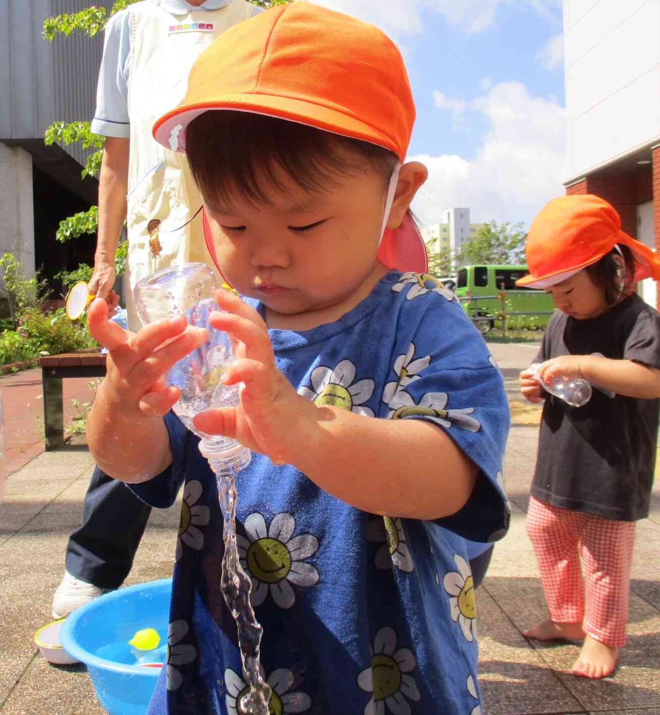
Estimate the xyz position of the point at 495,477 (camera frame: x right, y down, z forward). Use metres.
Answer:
(0.24, 0.17, 1.06)

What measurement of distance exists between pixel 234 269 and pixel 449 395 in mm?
405

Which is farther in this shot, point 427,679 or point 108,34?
point 108,34

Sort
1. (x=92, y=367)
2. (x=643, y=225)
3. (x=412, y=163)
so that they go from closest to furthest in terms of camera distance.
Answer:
(x=412, y=163) < (x=92, y=367) < (x=643, y=225)

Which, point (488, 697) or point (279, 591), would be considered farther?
point (488, 697)

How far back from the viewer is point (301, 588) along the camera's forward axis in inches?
47.4

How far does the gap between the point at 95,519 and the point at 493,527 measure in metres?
1.77

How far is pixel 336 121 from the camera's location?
1.04 meters

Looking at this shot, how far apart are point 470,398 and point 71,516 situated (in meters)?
3.44

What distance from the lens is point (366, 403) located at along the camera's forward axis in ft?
4.03

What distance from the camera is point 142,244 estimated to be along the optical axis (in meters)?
2.51

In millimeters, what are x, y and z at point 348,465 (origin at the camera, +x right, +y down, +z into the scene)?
(24, 142, 952)

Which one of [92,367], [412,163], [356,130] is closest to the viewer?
[356,130]

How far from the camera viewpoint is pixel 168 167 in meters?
2.40

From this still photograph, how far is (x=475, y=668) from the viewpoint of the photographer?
1242mm

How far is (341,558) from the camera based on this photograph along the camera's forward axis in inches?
46.5

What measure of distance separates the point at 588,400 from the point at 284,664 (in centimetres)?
188

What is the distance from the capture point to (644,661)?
2.54 meters

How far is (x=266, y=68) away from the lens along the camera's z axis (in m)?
1.08

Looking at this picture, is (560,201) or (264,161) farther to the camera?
(560,201)

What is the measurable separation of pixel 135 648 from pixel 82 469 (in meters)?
3.06

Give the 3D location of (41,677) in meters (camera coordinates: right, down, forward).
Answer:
(-0.94, 1.04, 2.38)

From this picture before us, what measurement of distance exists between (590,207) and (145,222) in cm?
167
